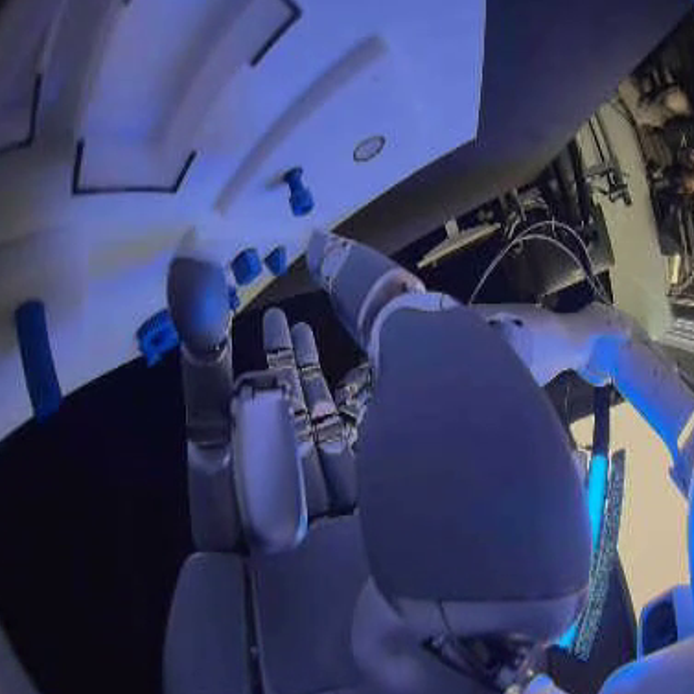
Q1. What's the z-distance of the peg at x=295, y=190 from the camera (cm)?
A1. The depth is 13.1 centimeters.

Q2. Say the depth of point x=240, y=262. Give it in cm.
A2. It's about 18.9 centimeters away.

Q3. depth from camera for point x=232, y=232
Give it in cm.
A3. Looks like 16.0 centimeters.

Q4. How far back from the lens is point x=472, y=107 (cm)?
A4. Around 13.9 centimeters.

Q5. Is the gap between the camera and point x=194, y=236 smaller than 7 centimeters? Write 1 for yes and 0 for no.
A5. 0

